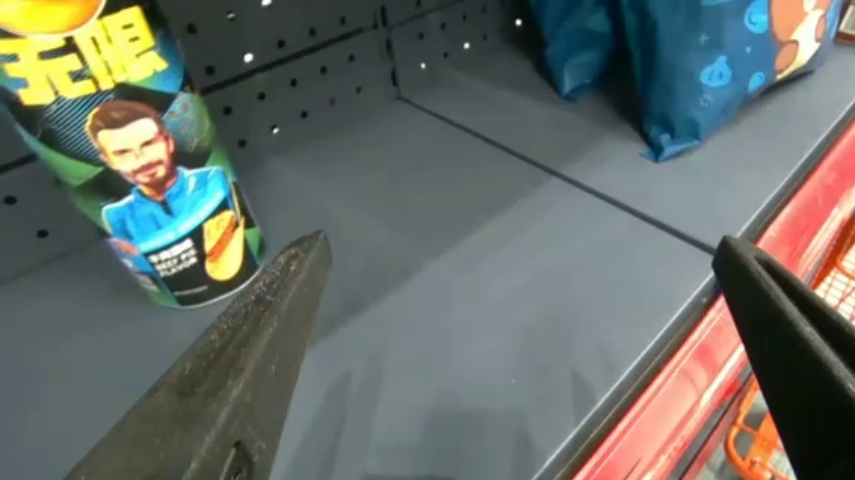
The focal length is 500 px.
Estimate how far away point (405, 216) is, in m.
0.31
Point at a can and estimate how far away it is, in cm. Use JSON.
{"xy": [101, 100], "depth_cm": 19.5}
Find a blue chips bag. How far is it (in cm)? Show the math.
Position in the image: (582, 36)
Opposite edges: (546, 49), (618, 43)
Span in pixels = sqrt((618 - 546)**2 + (49 - 43)**2) = 72 px
Actual span ~ 5.6 cm
Depth = focal length * actual span / span in pixels = 500 * 5.6 / 72 = 38.9 cm
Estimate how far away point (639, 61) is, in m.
0.34
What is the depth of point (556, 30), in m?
0.39
